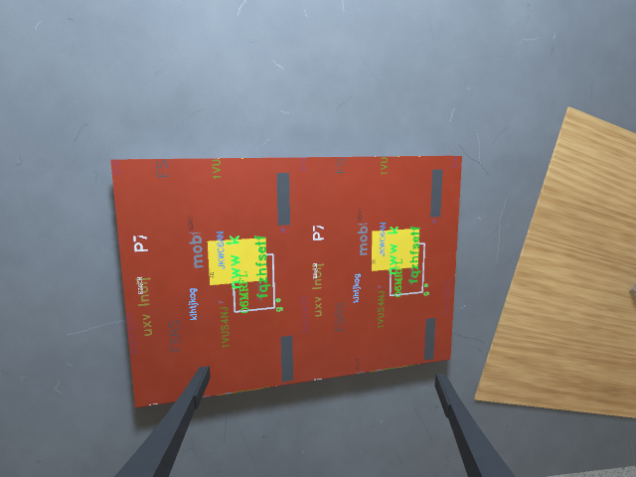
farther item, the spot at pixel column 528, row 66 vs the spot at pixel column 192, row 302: the spot at pixel column 528, row 66
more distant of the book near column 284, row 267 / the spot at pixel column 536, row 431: the spot at pixel column 536, row 431
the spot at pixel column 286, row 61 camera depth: 27.9 centimeters
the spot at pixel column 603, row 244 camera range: 37.9 centimeters
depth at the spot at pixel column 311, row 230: 29.2 centimeters
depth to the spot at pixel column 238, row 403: 31.5 centimeters
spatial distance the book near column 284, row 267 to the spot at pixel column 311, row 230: 3.1 centimeters
